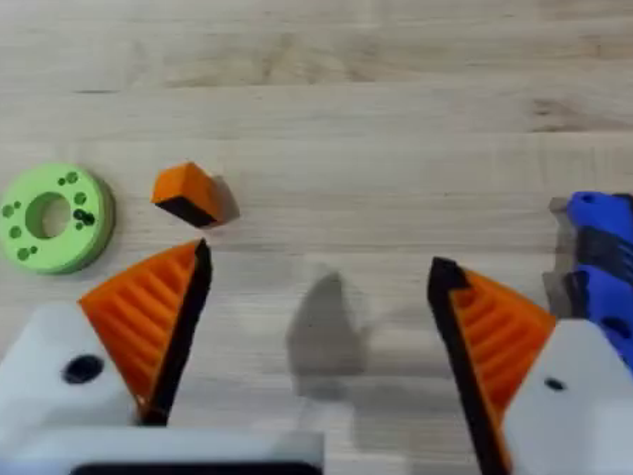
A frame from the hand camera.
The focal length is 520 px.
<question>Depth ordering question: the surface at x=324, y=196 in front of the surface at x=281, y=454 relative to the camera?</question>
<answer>no</answer>
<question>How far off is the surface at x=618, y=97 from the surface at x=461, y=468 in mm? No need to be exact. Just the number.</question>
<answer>291</answer>
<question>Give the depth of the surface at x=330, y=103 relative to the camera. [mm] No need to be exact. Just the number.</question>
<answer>408</answer>
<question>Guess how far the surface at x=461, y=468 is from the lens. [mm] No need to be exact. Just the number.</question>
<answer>352</answer>
